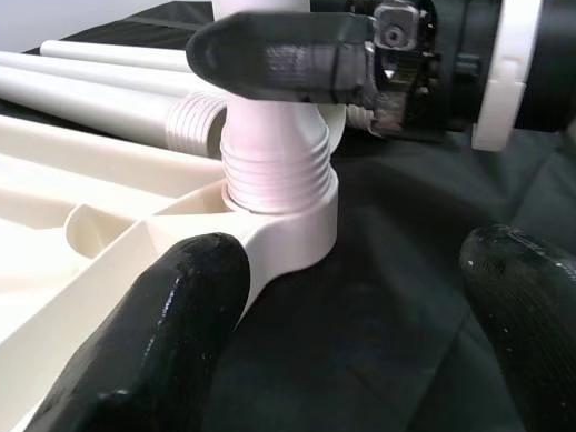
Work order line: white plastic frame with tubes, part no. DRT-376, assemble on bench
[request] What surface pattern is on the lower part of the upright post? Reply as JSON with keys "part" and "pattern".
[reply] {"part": "lower part of upright post", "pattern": "raised horizontal rings"}
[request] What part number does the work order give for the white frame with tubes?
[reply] The part number is DRT-376.
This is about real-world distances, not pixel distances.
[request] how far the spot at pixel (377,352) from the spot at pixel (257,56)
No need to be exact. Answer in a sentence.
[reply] The distance is about 12 centimetres.
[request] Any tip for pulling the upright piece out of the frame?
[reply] Hold the frame, pull straight up.
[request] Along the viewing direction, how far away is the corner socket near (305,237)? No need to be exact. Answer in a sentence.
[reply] It's roughly 21 centimetres from the lens.
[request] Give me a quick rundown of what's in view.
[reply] A white plastic frame or shelf part lies on dark fabric, with an upright white post seated in its round corner. More white tubes lie behind it. Black gripper fingers reach in from the bottom and the upper right.
